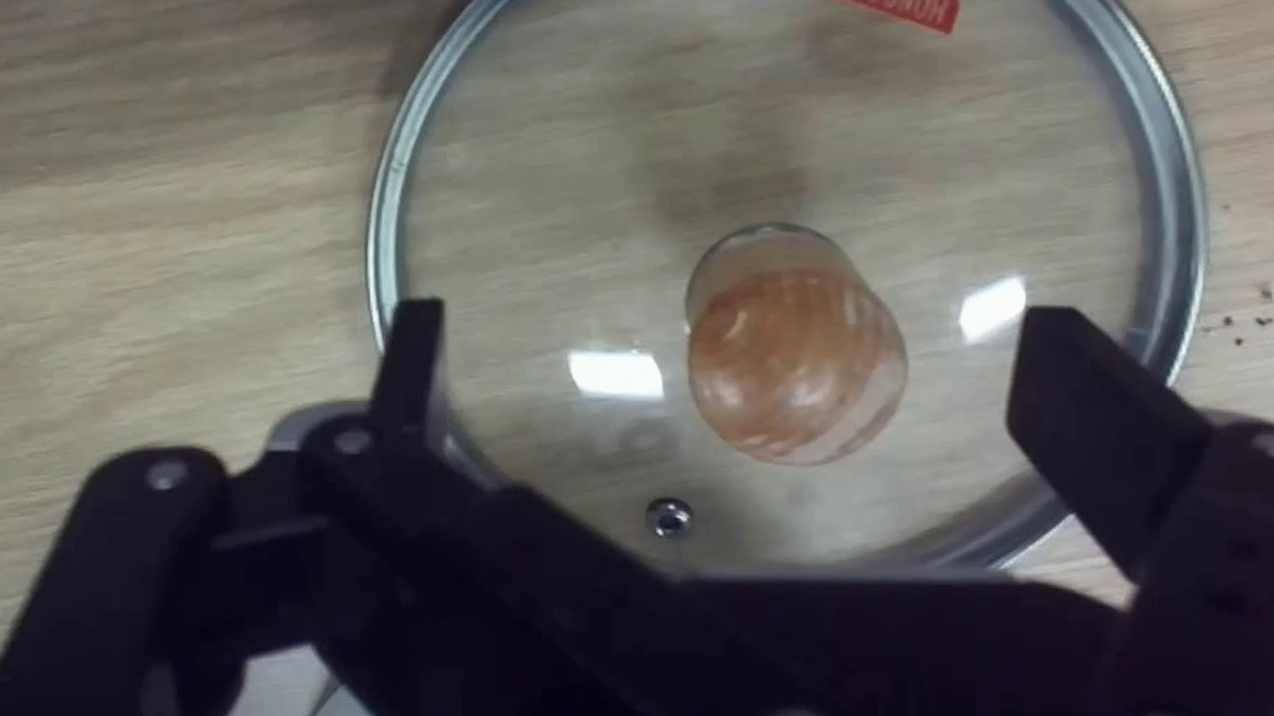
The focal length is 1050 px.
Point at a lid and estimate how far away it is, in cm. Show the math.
Pixel: (792, 131)
Edges: (373, 223), (1203, 203)
Size in pixels = √((1203 - 373)² + (223 - 203)²) = 830 px
True size ≈ 17.4 cm
Depth = focal length × true size / size in pixels = 1050 × 17.4 / 830 = 22.0 cm
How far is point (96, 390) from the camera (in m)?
0.26
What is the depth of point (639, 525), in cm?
25.0
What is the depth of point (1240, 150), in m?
0.22
